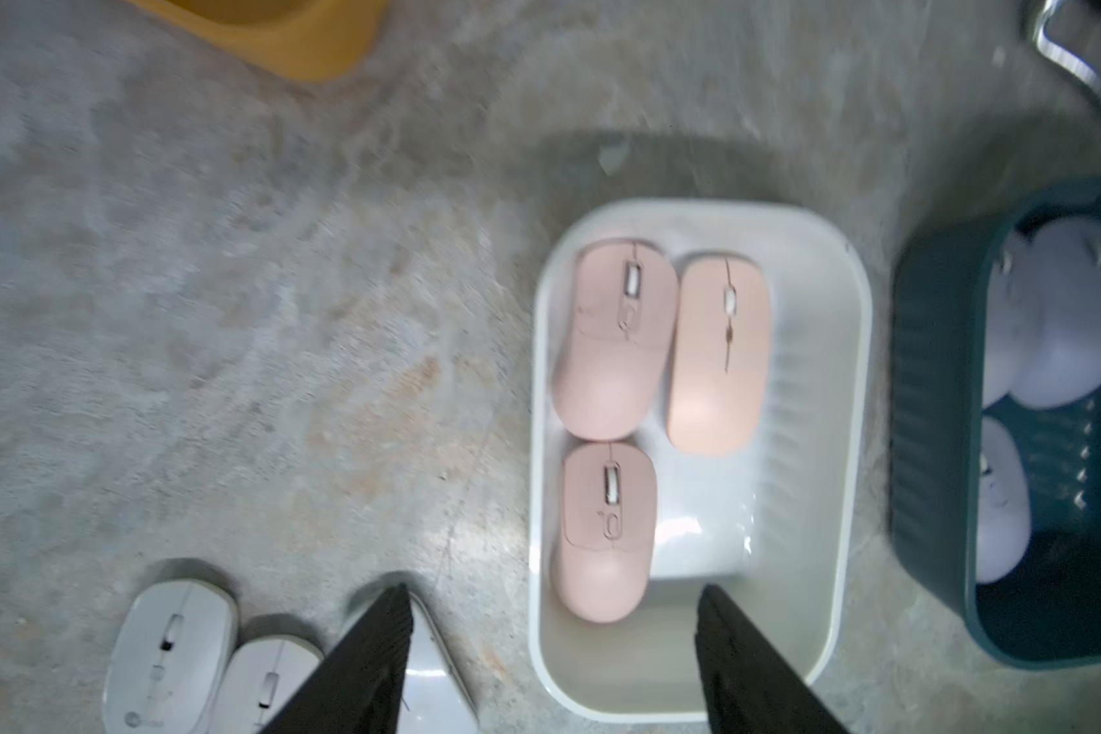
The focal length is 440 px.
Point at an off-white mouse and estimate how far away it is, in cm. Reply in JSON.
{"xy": [176, 636], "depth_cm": 24.8}
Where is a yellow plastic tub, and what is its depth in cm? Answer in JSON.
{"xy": [310, 30], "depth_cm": 18.6}
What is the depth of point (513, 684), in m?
0.289
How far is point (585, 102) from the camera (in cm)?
25.6
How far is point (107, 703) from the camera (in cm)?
24.5
